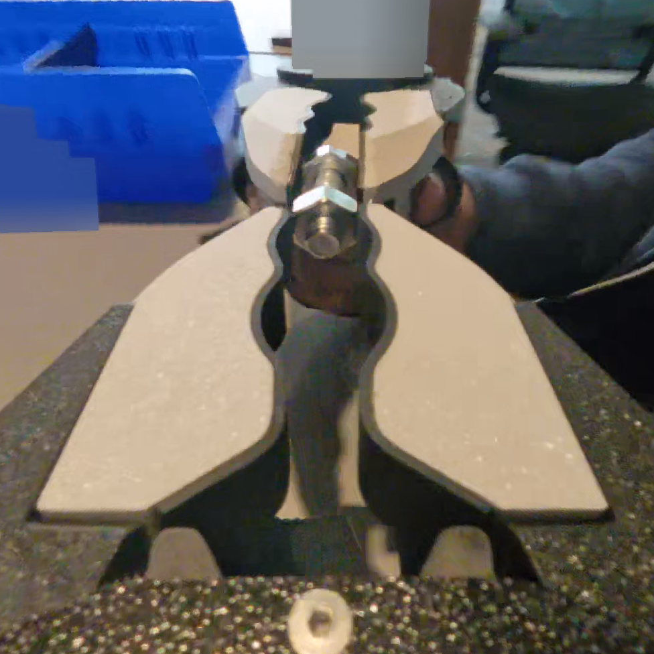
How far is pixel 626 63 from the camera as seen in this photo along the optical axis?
4.701ft

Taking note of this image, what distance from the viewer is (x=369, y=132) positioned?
0.157 meters

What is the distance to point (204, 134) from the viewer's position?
354 millimetres

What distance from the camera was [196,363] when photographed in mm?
83

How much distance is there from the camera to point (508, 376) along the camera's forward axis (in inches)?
3.19

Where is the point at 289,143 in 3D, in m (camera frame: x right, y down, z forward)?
(-0.011, -0.055, 0.155)

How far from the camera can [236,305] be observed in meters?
0.093

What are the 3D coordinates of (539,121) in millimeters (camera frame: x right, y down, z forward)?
(551, -540, 1346)

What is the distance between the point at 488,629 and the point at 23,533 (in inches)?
1.95

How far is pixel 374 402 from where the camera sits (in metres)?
0.077

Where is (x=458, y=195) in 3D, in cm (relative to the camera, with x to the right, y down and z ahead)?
(5.3, -5.5, 21.4)

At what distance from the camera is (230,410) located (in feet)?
0.249

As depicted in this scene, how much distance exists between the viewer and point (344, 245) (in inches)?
5.52
